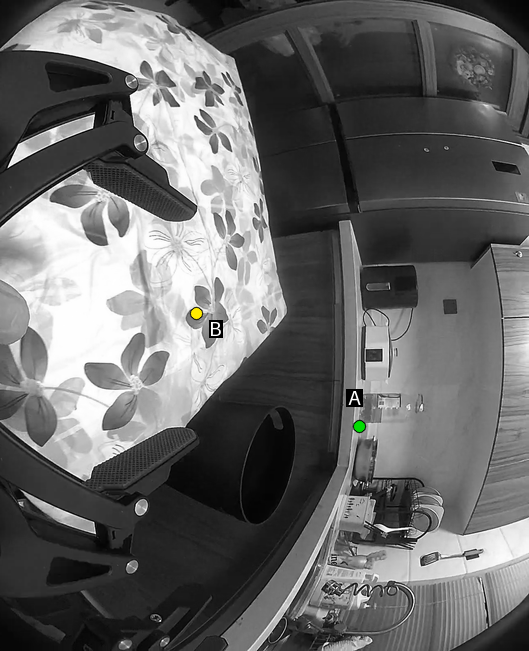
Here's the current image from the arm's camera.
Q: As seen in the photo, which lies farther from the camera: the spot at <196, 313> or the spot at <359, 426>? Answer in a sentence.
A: The spot at <359, 426>, it's more distant.
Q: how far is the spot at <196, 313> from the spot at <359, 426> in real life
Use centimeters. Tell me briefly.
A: Just about 119.9 cm.
